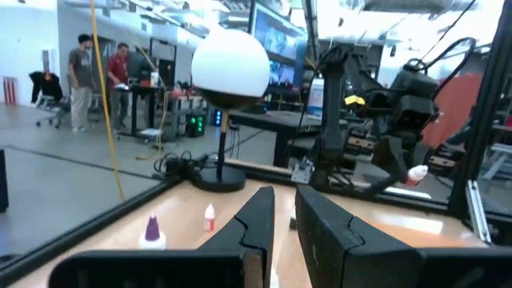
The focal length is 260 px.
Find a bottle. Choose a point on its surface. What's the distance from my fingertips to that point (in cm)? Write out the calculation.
Where the fingertips would meet: pixel (282, 192), depth ≈ 11.0 cm
Bottle: pixel (209, 226), depth ≈ 47.7 cm
Ahead = object depth - fingertip depth = 47.7 - 11.0 = 36.7 cm
Right of the fingertips ≈ -10.1 cm
Down from the fingertips ≈ 12.8 cm
Straight-line distance = √(ahead² + right² + down²) = √(36.7² + (-10.1)² + 12.8²) = 40.2 cm
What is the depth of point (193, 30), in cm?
498.9
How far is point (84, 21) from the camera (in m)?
5.03
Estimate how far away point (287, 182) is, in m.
0.77
